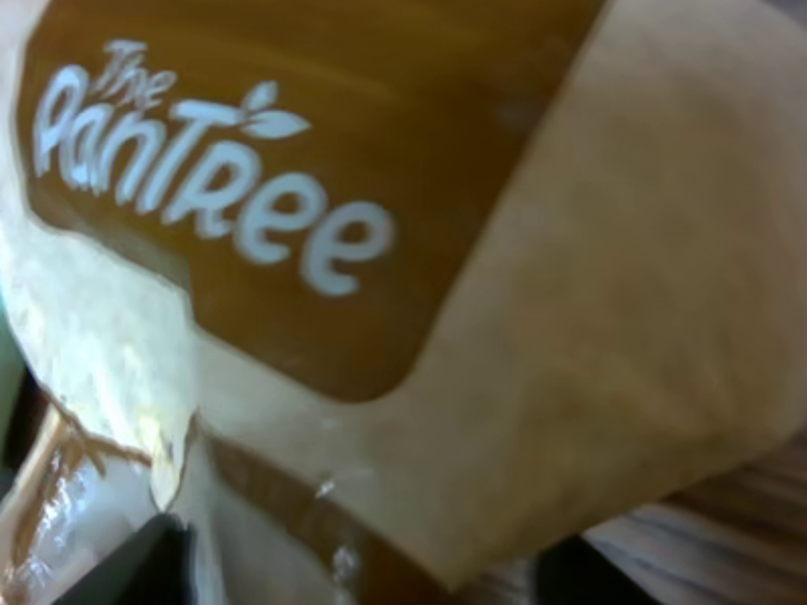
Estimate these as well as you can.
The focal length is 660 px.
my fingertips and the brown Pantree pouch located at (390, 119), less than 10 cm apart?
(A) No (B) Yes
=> (B) Yes
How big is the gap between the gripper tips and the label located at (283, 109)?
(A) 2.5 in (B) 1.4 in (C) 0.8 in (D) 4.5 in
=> (A) 2.5 in
